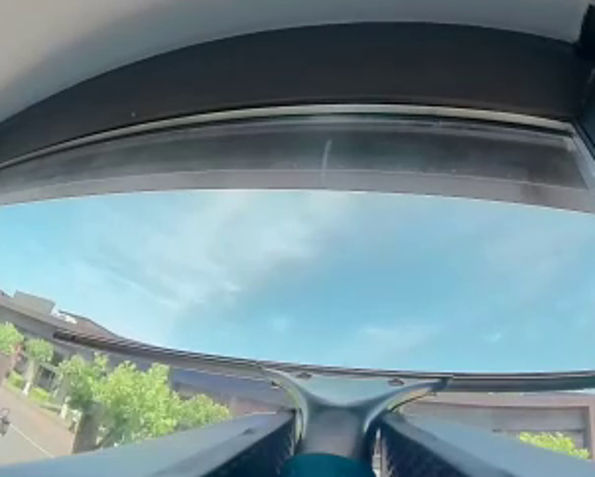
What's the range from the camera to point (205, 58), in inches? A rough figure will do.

12 in

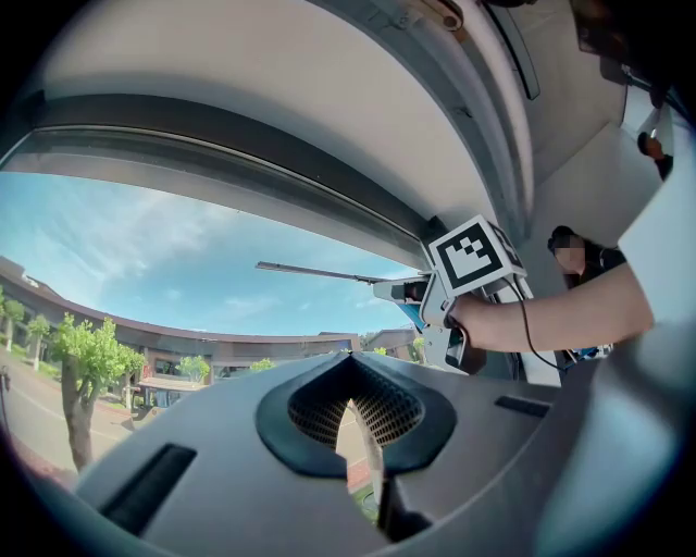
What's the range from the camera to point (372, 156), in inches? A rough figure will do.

16 in

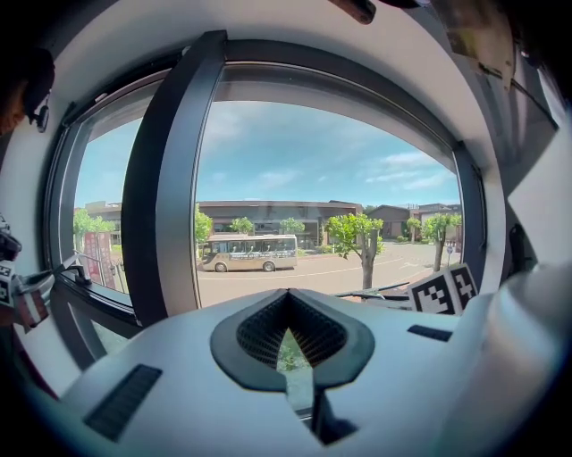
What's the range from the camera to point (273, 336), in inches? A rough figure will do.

3 in

